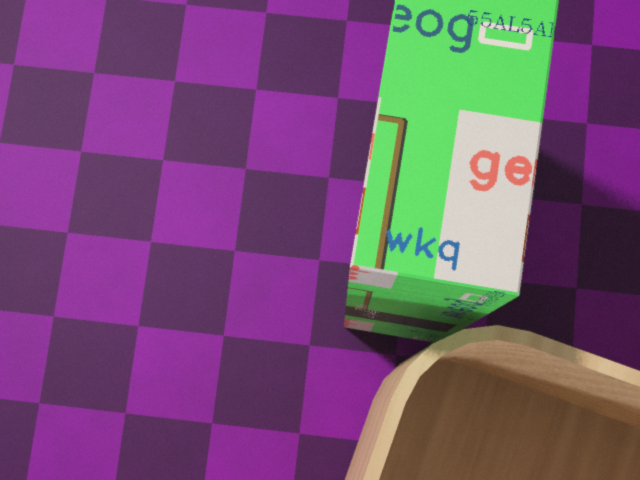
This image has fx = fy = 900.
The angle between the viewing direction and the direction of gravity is 10 deg.
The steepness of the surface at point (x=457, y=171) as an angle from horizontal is 0 deg.
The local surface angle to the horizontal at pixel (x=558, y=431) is 0 deg.
